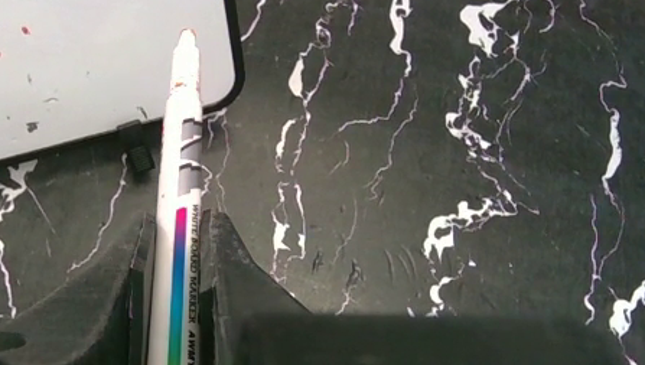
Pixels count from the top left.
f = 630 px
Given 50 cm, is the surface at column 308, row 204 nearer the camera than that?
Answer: Yes
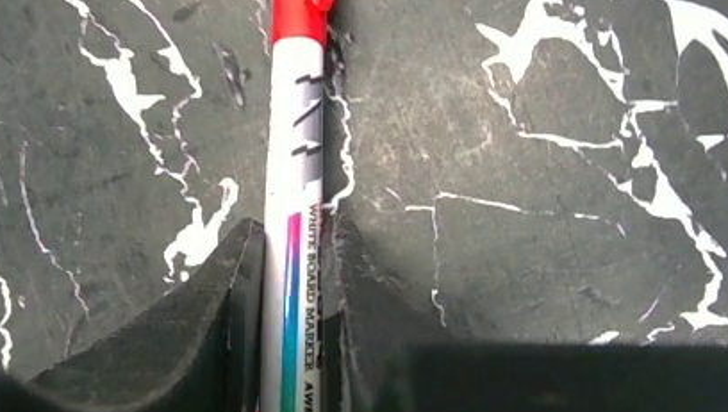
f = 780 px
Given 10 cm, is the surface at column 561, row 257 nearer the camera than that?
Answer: No
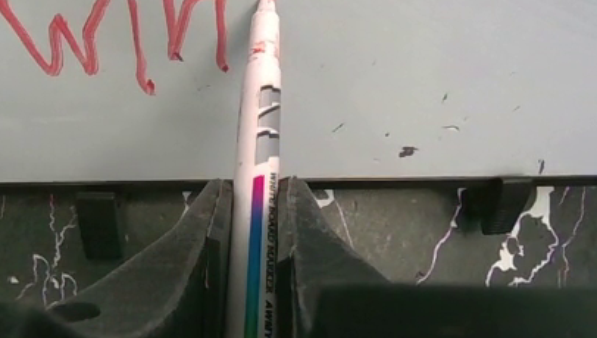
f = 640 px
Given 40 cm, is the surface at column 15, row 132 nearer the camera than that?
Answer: Yes
